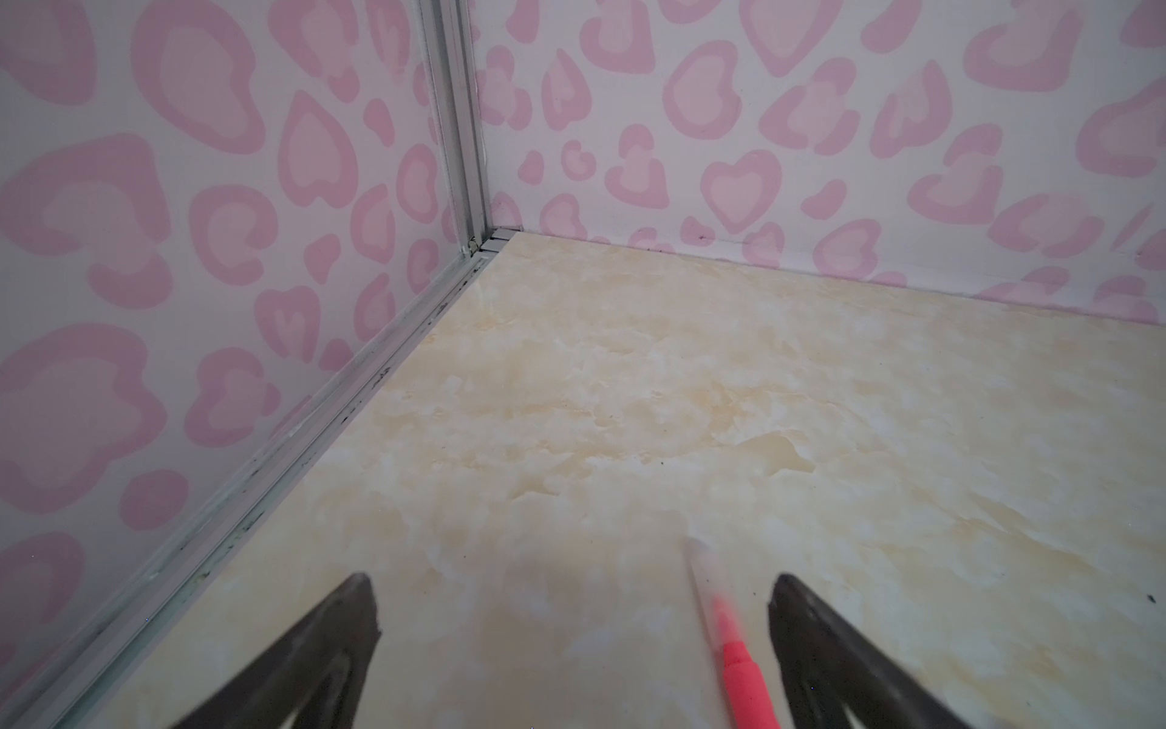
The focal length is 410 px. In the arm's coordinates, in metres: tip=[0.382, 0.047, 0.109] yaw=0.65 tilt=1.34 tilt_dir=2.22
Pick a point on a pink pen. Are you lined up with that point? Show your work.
Pink pen: at (750, 705)
Spot straight below the gripper: (563, 717)
Offset right in the picture ≈ 0.070 m
Offset up in the picture ≈ 0.000 m
Picture right, in the arm's axes = (cos(yaw), sin(yaw)) = (cos(0.65), sin(0.65)) = (0.796, 0.605)
Picture up, in the arm's axes = (-sin(yaw), cos(yaw)) = (-0.605, 0.796)
Move = offset right × picture right + offset up × picture up = 0.070 × (0.796, 0.605) + 0.000 × (-0.605, 0.796) = (0.056, 0.042) m
Target = tip + move = (0.382, 0.047) + (0.056, 0.042) = (0.438, 0.089) m
Length of the move = √(0.056² + 0.042²) = 0.070 m
Lined up (within 0.02 m)? 0.070 ≥ 0.02, so no
